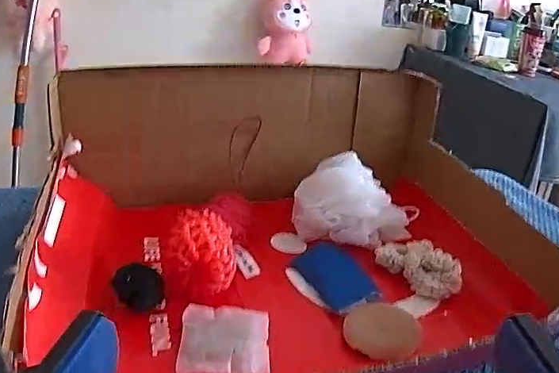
Placing cropped thumbnails of the beige scrunchie and the black pom-pom side by side in their original left-to-right order, which would be at the right end, the beige scrunchie or the black pom-pom?
the beige scrunchie

Scanning the picture right to left like Arabic text, which would you reach first, the beige scrunchie or the black pom-pom?
the beige scrunchie

